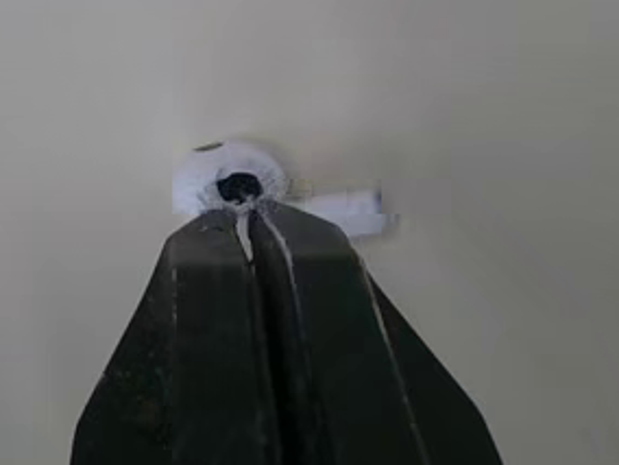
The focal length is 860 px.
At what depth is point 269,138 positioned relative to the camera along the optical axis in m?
0.13

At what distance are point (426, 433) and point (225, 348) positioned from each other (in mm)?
17

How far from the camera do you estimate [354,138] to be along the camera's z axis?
5.27 inches

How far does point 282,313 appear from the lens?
7.4cm

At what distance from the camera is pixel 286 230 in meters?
0.08

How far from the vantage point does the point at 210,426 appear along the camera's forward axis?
63mm

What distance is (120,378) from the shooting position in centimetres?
6.7

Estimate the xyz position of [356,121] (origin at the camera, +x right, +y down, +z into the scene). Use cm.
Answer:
(0.7, -1.7, 13.3)

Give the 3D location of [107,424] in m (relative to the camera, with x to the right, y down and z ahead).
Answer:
(-0.015, 0.015, 0.064)

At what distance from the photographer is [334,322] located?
2.83 inches

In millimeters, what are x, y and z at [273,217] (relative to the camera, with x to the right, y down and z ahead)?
(-4, -2, 90)

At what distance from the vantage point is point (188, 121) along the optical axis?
133mm

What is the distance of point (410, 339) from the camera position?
74 millimetres
